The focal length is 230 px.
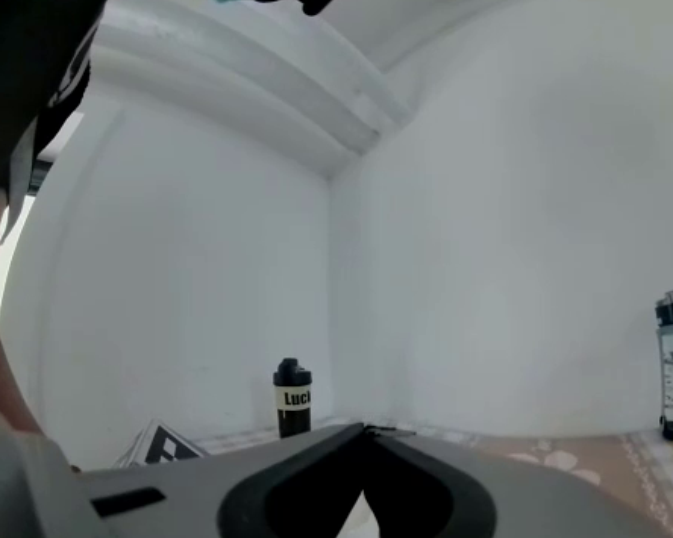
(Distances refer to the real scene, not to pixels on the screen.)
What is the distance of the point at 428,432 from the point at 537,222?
58.1cm

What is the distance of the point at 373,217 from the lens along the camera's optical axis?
853 millimetres

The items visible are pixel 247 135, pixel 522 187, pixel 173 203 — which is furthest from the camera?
pixel 247 135

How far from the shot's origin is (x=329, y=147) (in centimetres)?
102.4

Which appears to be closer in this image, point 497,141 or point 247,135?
point 497,141

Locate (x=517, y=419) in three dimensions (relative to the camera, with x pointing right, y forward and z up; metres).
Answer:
(0.397, 0.336, -0.318)

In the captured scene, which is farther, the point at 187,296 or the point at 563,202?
the point at 187,296

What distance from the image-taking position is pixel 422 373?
1.822 ft

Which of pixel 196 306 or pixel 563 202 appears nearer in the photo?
pixel 563 202

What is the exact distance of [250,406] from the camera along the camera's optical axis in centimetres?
62.1

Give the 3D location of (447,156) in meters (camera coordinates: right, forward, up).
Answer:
(0.341, 0.656, 0.369)

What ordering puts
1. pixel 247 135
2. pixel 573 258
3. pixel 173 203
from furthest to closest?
pixel 247 135
pixel 173 203
pixel 573 258

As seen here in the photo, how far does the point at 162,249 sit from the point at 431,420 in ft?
3.000

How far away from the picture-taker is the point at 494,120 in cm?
54.9

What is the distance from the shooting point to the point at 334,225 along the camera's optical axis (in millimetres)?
1037

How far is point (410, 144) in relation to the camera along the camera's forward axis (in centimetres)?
79.4

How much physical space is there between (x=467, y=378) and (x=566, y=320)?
26.6 cm

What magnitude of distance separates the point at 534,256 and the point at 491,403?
35.9 centimetres

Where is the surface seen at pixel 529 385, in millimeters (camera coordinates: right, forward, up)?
(415, 343, -237)

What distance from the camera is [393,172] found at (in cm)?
82.8

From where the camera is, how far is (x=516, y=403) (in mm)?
351

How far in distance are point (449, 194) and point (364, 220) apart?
0.346 m

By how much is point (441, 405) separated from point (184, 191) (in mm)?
1019
